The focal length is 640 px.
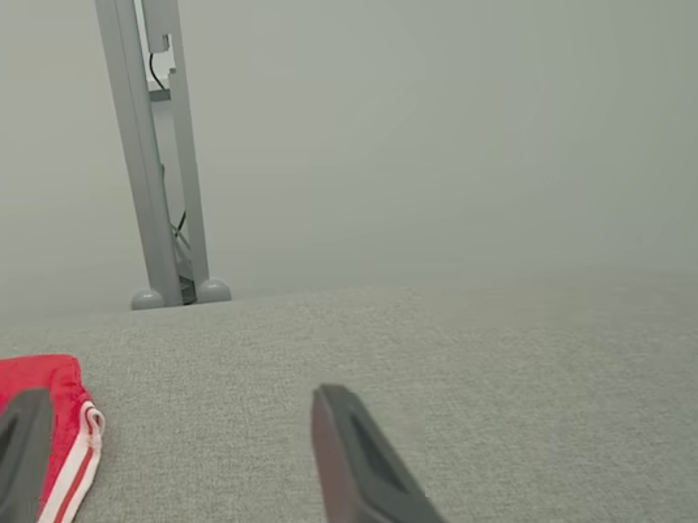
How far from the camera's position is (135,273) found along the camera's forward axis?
702 millimetres

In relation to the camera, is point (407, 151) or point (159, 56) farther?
point (407, 151)

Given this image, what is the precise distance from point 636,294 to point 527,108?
12.50 inches

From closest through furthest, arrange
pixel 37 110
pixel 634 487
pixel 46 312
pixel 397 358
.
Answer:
pixel 634 487 < pixel 397 358 < pixel 37 110 < pixel 46 312

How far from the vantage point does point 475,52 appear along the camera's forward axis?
683 millimetres

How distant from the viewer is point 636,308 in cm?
42.8

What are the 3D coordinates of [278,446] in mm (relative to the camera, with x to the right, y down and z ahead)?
(-31, 83, 288)

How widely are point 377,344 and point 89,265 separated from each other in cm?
43.0

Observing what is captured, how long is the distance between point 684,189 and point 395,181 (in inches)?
11.82

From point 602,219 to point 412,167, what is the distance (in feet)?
0.710

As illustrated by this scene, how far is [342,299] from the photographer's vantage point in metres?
0.437

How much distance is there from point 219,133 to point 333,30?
0.140m

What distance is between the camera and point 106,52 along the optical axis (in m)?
0.606

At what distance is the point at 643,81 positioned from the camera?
2.388 feet

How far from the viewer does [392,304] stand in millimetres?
428

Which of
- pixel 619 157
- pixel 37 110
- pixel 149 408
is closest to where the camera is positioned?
pixel 149 408

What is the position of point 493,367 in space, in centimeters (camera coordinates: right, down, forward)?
(7.2, 5.5, 35.8)

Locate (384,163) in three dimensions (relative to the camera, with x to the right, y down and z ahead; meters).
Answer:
(0.031, -0.098, 0.711)

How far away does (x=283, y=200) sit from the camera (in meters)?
0.708

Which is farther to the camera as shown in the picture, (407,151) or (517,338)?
(407,151)

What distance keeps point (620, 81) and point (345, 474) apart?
2.328 feet

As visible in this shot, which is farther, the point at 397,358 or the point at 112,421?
the point at 397,358

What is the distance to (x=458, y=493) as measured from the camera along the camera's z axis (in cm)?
26.9
